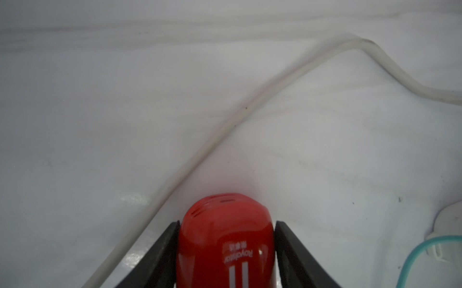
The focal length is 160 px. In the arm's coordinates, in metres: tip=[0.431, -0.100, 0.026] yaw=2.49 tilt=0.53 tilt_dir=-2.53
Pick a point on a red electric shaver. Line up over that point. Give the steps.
Red electric shaver: at (225, 244)
Spot straight below the gripper: (229, 231)
Offset right in the image ≈ -0.006 m
Offset up in the image ≈ 0.008 m (measured parallel to the ground, though from here the point appears below the landing spot)
Image right, in the arm's axes = (cos(yaw), sin(yaw)) = (cos(2.49), sin(2.49)) = (-0.795, 0.606)
Image up, in the arm's axes = (-sin(yaw), cos(yaw)) = (-0.606, -0.795)
Move = offset right × image right + offset up × image up = -0.006 × (-0.795, 0.606) + 0.008 × (-0.606, -0.795) = (0.000, -0.010) m
Target = tip + move = (0.431, -0.100) + (0.000, -0.010) = (0.431, -0.110) m
Distance to move = √(0.000² + (-0.010)²) = 0.010 m
Already lined up (within 0.02 m)? 0.010 < 0.02, so yes
